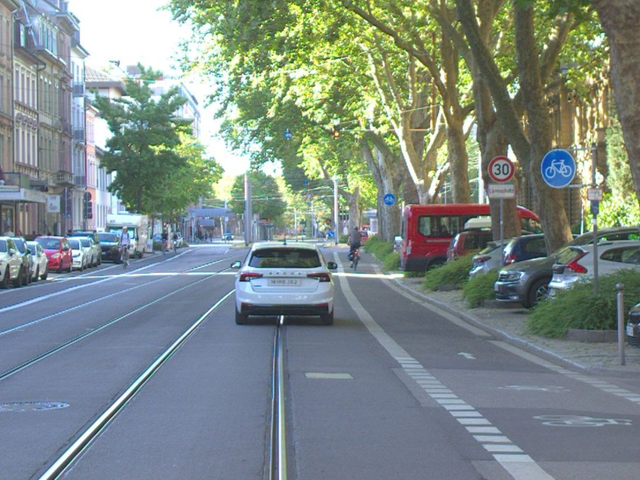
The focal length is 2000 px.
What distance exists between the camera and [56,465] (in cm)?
1338

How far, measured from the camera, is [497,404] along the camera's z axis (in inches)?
734

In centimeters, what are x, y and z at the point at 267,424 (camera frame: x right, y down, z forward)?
(-42, 149, 1626)

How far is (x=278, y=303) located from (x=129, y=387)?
43.4ft

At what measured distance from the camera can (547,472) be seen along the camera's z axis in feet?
43.4

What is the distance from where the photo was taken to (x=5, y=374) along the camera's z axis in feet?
74.6

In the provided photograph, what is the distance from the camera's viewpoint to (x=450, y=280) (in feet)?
185

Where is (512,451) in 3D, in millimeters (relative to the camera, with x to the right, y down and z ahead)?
(1389, 1514, 14467)

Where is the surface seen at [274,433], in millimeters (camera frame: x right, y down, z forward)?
(-351, 1495, 15541)

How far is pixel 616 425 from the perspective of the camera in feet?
54.2

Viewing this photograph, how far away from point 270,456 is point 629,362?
1327 centimetres

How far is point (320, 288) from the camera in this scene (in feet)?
111

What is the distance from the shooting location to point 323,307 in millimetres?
33707

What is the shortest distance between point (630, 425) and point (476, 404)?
87.2 inches

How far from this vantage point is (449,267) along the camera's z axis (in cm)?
6381
